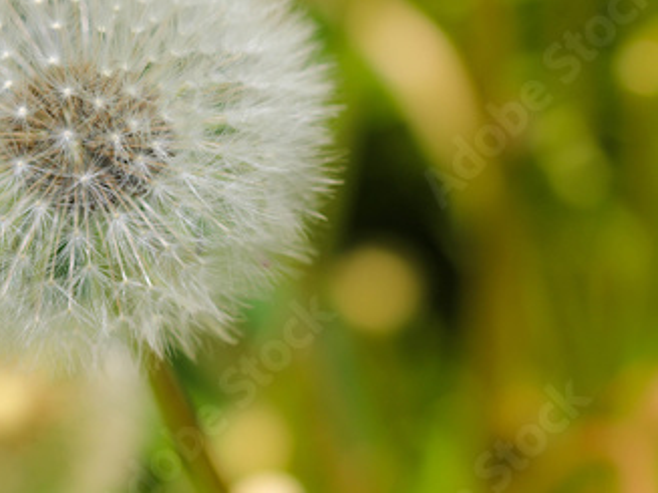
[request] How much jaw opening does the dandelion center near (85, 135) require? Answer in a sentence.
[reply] Width-wise, the dandelion center near (85, 135) comes in at 1.5 centimetres.
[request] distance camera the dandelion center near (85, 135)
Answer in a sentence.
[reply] In camera coordinates, the dandelion center near (85, 135) has a depth of 12.8 centimetres.
